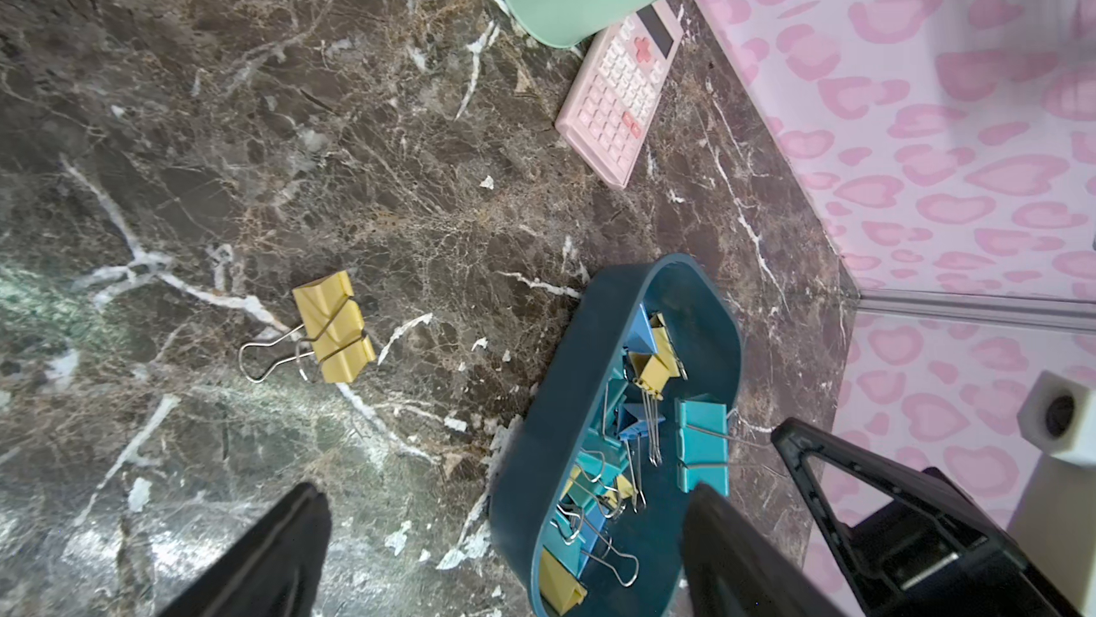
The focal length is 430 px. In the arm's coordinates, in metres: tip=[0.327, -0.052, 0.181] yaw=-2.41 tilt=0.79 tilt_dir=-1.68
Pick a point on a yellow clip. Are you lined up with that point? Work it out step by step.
Yellow clip: at (561, 589)
Where the gripper would land if lowered vertically: (314, 372)
Gap right in the image ≈ 0.135 m
Gap up in the image ≈ -0.137 m
Image right, in the arm's axes = (cos(yaw), sin(yaw)) = (cos(-2.41), sin(-2.41)) = (-0.744, -0.668)
Image up, in the arm's axes = (-sin(yaw), cos(yaw)) = (0.668, -0.744)
Move = gap right × image right + gap up × image up = 0.135 × (-0.744, -0.668) + (-0.137) × (0.668, -0.744) = (-0.192, 0.012) m
Goal = tip + move = (0.327, -0.052) + (-0.192, 0.012) = (0.135, -0.040) m
Length of the move = √((-0.192)² + 0.012²) = 0.192 m
Lined up (within 0.02 m)? 0.192 ≥ 0.02, so no
